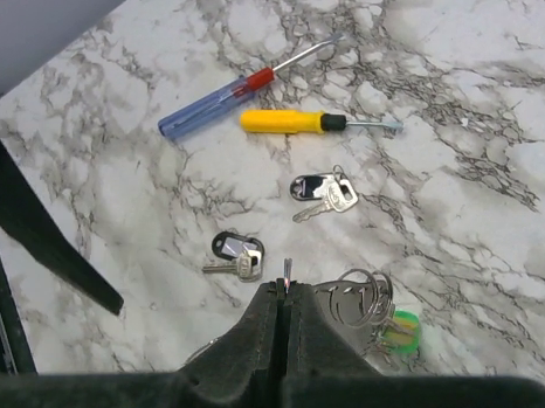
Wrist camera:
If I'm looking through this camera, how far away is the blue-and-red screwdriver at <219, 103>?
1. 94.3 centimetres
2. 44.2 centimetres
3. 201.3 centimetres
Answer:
2.
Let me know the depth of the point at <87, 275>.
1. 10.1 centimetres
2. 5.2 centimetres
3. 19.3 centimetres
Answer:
3.
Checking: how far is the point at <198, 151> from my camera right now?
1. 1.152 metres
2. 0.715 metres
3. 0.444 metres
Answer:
3.
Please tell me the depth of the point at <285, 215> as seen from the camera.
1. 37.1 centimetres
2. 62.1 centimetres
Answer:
1.
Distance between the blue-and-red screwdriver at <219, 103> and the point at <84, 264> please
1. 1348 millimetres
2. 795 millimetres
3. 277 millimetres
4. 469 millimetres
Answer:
3.
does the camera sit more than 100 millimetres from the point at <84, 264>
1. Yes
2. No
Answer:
1.
